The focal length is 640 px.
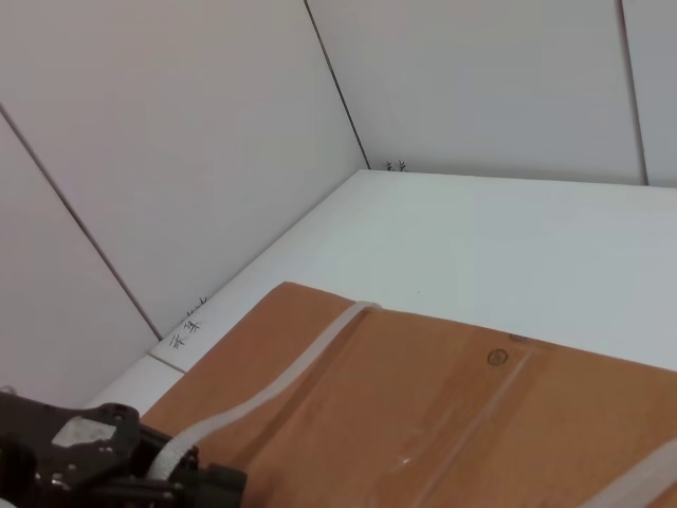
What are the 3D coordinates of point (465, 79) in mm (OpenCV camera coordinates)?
(151, -221, 809)

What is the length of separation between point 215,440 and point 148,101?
0.42 metres

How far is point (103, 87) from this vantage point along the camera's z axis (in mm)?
740

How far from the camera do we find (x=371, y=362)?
0.61m

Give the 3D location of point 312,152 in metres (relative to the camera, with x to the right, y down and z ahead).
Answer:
(-0.051, -0.158, 0.987)

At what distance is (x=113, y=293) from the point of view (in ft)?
2.62

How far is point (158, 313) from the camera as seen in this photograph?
2.780ft

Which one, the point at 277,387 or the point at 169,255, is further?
the point at 169,255

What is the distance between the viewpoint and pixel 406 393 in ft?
1.85

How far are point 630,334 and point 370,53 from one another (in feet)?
1.76

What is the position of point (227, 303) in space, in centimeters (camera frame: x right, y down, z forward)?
(-15.9, 6.5, 86.6)

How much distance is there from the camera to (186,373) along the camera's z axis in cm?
71.3

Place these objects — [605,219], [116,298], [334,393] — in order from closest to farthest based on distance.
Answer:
[334,393], [605,219], [116,298]

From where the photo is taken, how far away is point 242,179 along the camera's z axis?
903 millimetres

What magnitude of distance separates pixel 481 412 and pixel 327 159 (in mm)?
585

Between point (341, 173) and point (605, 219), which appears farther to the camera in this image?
point (341, 173)

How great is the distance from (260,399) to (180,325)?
0.28 metres

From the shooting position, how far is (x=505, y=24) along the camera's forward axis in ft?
2.37

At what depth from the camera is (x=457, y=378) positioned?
1.821 ft

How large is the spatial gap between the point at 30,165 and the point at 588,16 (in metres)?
0.60

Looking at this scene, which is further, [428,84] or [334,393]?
[428,84]

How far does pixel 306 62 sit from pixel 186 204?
0.28m

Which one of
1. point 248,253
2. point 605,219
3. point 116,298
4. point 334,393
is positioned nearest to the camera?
point 334,393
